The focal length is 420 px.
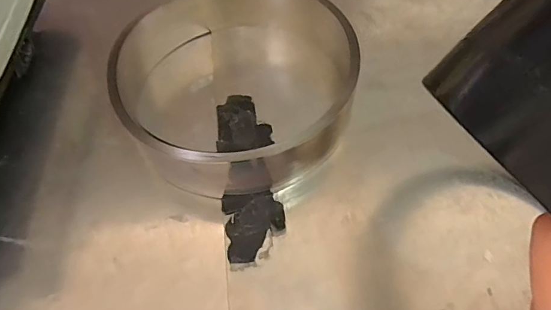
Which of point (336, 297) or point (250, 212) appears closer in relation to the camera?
point (336, 297)

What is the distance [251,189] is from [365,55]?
0.161 meters

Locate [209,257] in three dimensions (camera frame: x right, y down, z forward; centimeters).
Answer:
(-4.2, 6.5, 26.8)

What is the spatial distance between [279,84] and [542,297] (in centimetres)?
25.1

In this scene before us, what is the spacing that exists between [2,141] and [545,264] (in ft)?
1.146

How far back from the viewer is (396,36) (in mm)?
371

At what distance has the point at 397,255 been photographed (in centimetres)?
26.0

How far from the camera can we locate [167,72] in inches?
14.26

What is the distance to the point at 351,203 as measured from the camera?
0.282 metres

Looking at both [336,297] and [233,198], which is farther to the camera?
[233,198]

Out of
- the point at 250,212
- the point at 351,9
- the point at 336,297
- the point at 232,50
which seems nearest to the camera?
the point at 336,297

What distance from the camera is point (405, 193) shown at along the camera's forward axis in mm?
277

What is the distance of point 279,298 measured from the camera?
9.73 inches

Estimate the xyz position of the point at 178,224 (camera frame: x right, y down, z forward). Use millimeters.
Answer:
(-64, 46, 281)

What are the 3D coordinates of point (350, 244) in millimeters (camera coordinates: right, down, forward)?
(47, 56, 266)

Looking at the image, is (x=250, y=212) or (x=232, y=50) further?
(x=232, y=50)

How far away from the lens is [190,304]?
25.5cm

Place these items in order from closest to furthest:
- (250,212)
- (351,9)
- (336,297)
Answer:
(336,297) → (250,212) → (351,9)

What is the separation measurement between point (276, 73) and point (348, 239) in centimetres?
15.3

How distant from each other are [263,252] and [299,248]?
0.023 metres

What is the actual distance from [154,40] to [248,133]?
13.5cm

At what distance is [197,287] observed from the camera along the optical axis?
0.259 m

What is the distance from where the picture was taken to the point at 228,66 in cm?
35.4
